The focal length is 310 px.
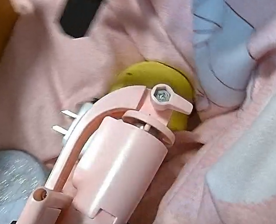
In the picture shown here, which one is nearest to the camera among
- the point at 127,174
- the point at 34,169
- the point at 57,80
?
the point at 127,174

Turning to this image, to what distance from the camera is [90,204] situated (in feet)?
0.400

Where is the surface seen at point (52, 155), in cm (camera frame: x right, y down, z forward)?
(-5.5, 2.8, 19.7)

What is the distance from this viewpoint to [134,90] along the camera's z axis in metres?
0.143

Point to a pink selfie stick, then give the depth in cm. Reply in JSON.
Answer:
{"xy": [112, 177], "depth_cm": 12.5}

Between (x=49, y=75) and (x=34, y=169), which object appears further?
(x=49, y=75)

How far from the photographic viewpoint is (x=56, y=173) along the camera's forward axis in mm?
130

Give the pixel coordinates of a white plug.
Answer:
[74, 122]

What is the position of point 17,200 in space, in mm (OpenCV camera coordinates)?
(-75, 55, 179)

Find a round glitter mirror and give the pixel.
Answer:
[3,193]

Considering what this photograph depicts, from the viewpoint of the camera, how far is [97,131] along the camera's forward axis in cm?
13.7

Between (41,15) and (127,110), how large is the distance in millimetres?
132

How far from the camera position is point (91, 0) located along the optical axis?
12.9cm

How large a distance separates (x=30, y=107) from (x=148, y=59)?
8.7 centimetres

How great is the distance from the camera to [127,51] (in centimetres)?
21.3

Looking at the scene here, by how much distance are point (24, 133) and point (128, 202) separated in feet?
0.354

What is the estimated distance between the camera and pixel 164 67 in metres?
0.197

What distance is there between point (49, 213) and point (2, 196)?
9.2 centimetres

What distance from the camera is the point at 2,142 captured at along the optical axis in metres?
0.201

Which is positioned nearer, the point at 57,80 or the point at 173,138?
the point at 173,138
